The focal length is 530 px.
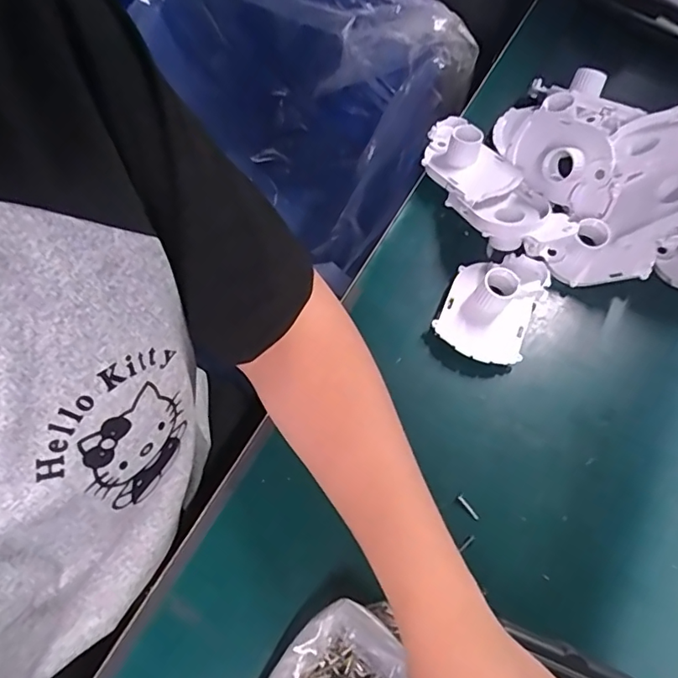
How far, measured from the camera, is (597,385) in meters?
0.406

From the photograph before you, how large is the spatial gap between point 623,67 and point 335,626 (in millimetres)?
632

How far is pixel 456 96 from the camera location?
77.9 cm

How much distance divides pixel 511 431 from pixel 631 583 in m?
0.123

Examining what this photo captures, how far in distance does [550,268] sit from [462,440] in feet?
0.541

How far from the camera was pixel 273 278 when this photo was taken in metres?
0.303

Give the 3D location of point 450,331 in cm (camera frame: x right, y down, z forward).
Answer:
(8.5, -0.5, 40.4)

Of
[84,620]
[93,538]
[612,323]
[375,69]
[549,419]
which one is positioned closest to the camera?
[93,538]

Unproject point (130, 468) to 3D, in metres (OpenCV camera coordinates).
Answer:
(-0.108, 0.067, 0.273)

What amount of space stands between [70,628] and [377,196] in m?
0.617

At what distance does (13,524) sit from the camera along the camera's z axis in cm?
23.8

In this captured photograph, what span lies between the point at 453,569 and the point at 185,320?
19.8cm

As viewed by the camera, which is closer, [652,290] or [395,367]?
[395,367]

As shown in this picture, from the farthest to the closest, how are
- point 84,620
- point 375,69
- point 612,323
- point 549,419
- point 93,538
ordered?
1. point 375,69
2. point 612,323
3. point 549,419
4. point 84,620
5. point 93,538

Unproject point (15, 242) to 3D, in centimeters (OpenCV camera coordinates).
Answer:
(-12.7, -3.8, 20.6)

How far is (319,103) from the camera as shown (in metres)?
0.884

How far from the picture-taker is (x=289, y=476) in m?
0.360

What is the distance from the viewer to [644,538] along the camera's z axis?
0.362m

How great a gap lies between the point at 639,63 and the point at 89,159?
600 mm

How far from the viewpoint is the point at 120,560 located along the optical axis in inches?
13.13

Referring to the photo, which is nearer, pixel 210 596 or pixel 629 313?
pixel 210 596

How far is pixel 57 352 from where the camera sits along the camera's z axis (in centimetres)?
23.2

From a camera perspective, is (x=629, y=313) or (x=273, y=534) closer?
(x=273, y=534)
